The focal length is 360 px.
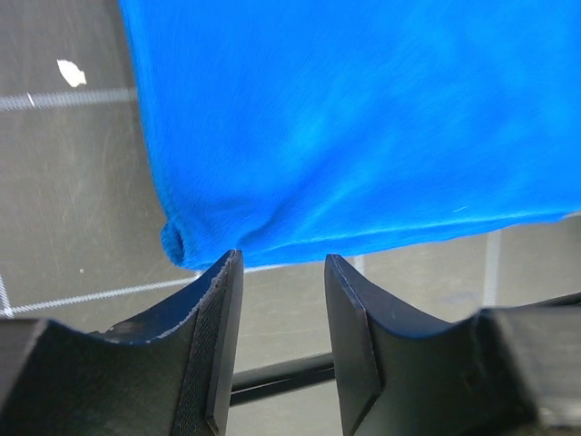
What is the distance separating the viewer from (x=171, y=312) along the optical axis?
86 mm

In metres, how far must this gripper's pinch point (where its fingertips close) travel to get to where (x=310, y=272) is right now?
0.09

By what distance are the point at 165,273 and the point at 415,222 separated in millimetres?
154

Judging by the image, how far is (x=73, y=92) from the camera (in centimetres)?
18.1

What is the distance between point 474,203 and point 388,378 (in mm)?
195

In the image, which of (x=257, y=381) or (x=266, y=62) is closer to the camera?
(x=266, y=62)

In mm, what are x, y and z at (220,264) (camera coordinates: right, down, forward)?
(-26, 16, 130)

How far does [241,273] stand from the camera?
5.77 inches

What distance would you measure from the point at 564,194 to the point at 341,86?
17.7 centimetres

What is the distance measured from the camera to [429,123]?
0.689 ft

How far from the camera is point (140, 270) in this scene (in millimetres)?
208

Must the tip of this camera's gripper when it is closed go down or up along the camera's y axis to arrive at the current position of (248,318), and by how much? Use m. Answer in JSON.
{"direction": "down", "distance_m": 0.046}

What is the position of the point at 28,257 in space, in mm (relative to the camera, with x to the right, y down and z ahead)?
(-144, 21, 193)

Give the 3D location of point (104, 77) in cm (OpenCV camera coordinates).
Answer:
(-9.7, -7.4, 18.3)

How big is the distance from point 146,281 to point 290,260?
0.09 meters

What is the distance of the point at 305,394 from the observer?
253 millimetres

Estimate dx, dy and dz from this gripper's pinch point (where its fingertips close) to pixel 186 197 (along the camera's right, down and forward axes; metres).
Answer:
(-0.051, -0.030, 0.036)

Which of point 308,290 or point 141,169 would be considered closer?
point 141,169

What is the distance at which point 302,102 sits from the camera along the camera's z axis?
189 millimetres

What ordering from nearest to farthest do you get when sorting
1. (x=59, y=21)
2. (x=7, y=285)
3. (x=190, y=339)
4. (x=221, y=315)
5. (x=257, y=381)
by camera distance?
(x=190, y=339) < (x=221, y=315) < (x=59, y=21) < (x=7, y=285) < (x=257, y=381)

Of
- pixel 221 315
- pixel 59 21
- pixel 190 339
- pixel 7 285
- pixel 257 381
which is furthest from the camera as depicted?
pixel 257 381

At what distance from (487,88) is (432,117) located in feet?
0.14

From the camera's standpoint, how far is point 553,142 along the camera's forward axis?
0.23 metres

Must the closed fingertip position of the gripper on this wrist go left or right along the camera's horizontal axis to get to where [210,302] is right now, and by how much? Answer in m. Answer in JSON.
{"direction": "left", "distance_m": 0.018}

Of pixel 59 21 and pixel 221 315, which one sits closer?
pixel 221 315

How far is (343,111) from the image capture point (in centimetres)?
19.6
